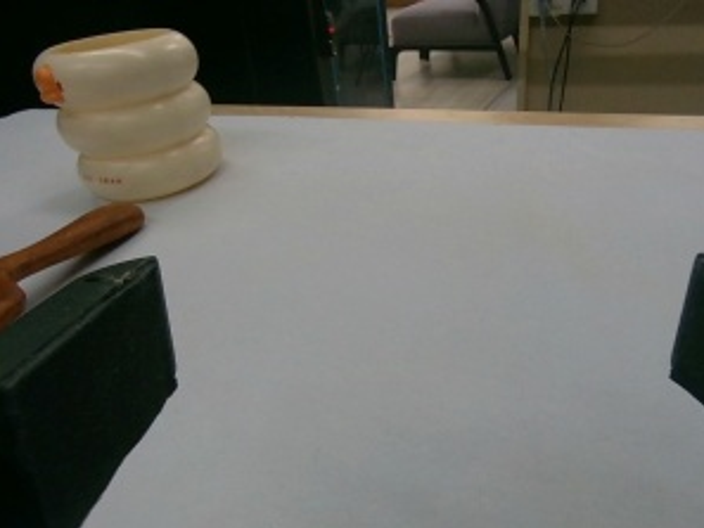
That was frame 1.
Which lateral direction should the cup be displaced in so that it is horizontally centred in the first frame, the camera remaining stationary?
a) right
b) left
a) right

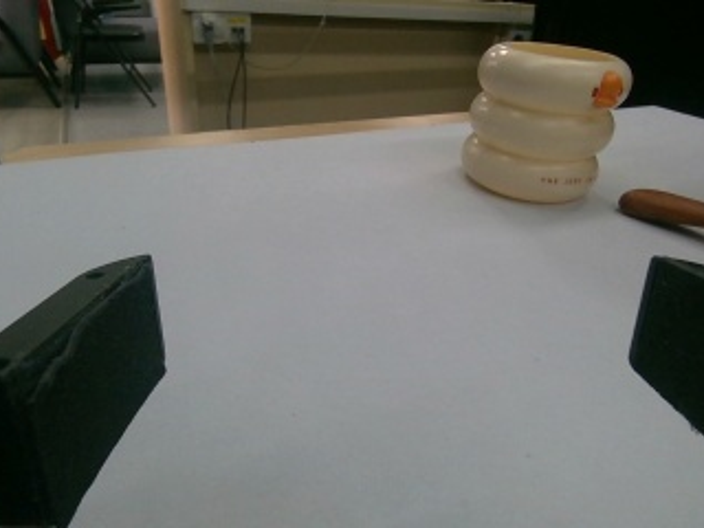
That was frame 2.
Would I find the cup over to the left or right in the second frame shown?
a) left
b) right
b) right

